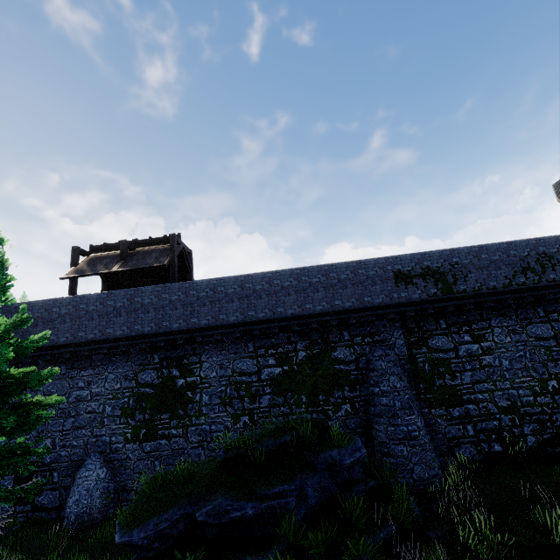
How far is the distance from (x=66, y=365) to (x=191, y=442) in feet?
25.5

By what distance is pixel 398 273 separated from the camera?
14.7m

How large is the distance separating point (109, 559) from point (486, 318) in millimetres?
18659

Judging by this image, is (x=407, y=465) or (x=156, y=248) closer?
(x=407, y=465)

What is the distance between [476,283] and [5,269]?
19337 mm

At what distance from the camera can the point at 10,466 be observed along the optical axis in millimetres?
7008

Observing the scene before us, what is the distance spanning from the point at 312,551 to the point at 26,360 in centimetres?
1623

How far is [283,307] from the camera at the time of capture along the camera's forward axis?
47.7ft

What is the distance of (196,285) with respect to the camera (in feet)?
49.4

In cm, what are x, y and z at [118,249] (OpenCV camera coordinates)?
(-1043, -195, 1809)

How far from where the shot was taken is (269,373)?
14.2 meters

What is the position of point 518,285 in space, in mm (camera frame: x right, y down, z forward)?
(12102, 289, 14211)

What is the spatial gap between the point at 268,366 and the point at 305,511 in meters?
6.79

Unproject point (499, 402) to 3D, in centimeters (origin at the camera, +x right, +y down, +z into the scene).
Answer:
(1050, 585, 1341)

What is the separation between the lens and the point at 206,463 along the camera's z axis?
10406mm

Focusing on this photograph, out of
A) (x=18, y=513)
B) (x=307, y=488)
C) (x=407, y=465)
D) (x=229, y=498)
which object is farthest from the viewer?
(x=18, y=513)

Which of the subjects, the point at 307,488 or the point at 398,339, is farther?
the point at 398,339

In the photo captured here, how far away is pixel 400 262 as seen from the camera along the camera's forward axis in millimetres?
14797

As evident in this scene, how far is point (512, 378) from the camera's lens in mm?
13633

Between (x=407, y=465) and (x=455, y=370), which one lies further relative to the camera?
(x=455, y=370)

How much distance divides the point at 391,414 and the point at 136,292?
14.0 meters

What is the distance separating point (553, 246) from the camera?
14.6 m

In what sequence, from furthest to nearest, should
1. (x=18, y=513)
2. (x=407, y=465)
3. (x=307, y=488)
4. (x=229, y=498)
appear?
(x=18, y=513), (x=407, y=465), (x=307, y=488), (x=229, y=498)
